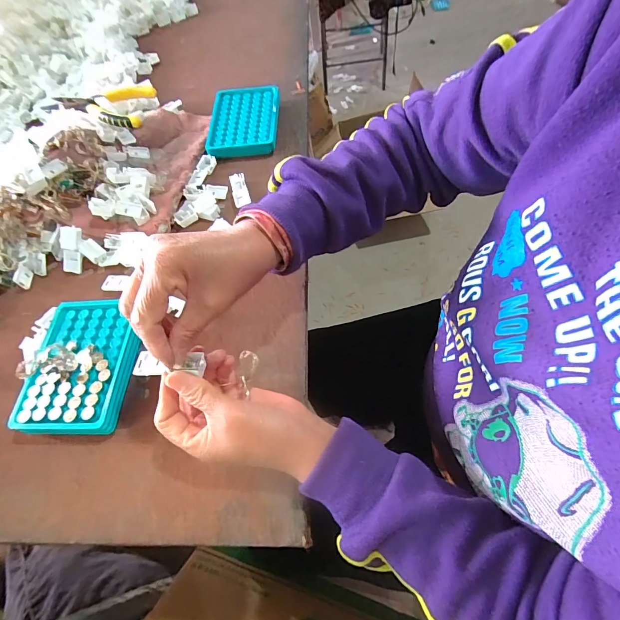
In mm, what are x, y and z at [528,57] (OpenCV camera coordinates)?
(140, -162, 226)

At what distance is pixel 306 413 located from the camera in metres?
0.29

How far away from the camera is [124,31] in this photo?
0.70m

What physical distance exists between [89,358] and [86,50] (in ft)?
2.15

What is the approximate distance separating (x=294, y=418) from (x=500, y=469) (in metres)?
0.14

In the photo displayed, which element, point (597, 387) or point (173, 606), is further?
point (173, 606)

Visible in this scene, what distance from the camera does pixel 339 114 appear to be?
5.538 ft

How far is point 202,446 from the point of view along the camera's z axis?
0.864ft

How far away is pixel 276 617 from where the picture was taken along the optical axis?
1.552 feet

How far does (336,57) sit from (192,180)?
2.11 m

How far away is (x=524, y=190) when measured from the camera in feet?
0.83

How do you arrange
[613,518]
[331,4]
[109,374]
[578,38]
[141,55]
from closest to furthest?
[613,518] → [578,38] → [109,374] → [141,55] → [331,4]

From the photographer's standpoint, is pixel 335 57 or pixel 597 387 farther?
pixel 335 57

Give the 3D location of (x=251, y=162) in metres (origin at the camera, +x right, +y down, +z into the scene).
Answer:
(-0.082, -0.206, 0.493)

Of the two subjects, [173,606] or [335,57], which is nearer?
[173,606]

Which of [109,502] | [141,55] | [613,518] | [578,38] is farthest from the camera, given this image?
[141,55]

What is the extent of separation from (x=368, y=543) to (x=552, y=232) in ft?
0.76

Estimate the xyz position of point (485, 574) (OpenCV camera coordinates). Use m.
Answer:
(0.113, 0.170, 0.226)

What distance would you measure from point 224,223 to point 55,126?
351 mm

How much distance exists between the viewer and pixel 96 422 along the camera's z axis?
1.027 ft

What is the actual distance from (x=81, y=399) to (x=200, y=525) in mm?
157

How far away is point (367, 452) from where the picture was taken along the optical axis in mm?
270

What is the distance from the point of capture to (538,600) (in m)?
0.21
